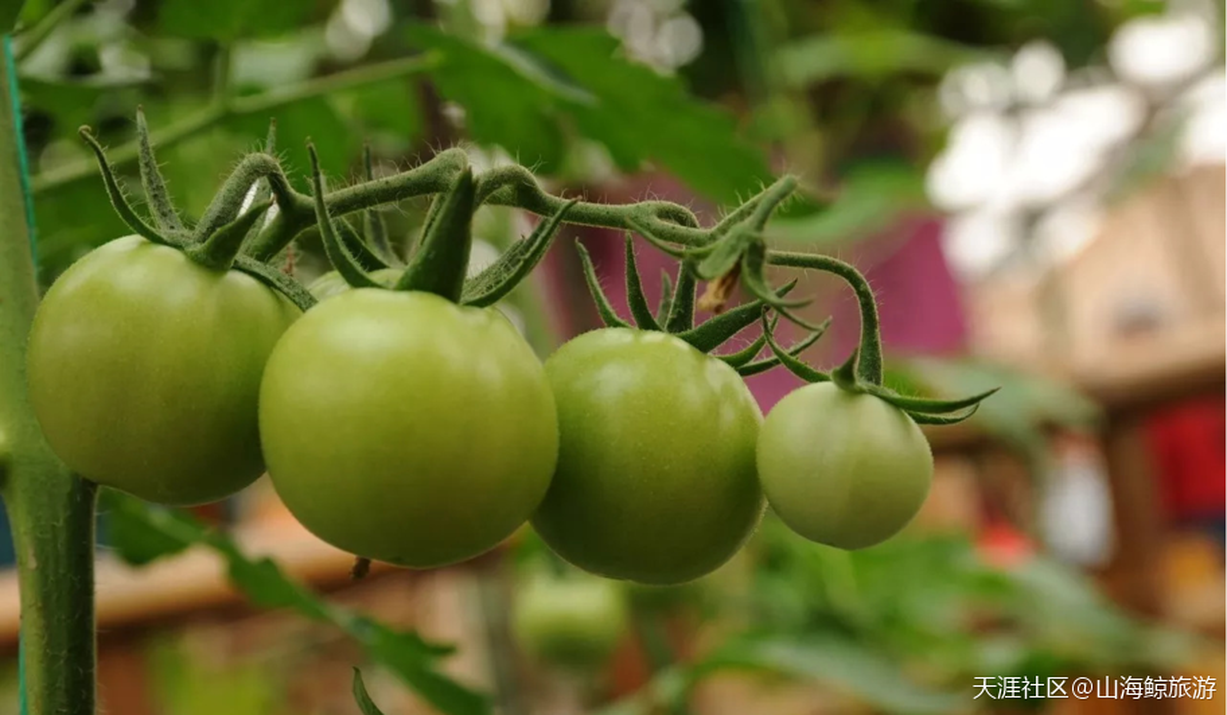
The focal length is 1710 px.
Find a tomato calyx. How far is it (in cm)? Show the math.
Location: (437, 248)
Edge pixels: (322, 237), (542, 256)
Span in the image = √((542 - 322)² + (256 - 237)²) = 221 px
Physical span ≈ 2.9 cm
Distance = focal length · physical span / span in the image = 1710 · 2.9 / 221 = 22.4 cm
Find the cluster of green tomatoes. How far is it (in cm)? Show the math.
Location: (445, 423)
Edge pixels: (28, 356), (923, 497)
Span in the image = √((923 - 28)² + (497 - 356)²) = 906 px
Physical span ≈ 12.2 cm
Distance = focal length · physical span / span in the image = 1710 · 12.2 / 906 = 23.0 cm
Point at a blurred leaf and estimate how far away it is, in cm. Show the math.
Location: (593, 105)
Edge pixels: (411, 38), (766, 164)
Span in the image = √((766 - 411)² + (164 - 38)²) = 377 px
Physical span ≈ 7.8 cm
Distance = focal length · physical span / span in the image = 1710 · 7.8 / 377 = 35.4 cm
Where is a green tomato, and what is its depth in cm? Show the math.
Location: (408, 426)
Edge pixels: (265, 375), (548, 477)
Span in the image = √((548 - 265)² + (477 - 375)²) = 301 px
Physical span ≈ 3.9 cm
Distance = focal length · physical span / span in the image = 1710 · 3.9 / 301 = 22.2 cm
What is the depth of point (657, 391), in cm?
24.0
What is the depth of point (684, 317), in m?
0.253
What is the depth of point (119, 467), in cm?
23.3
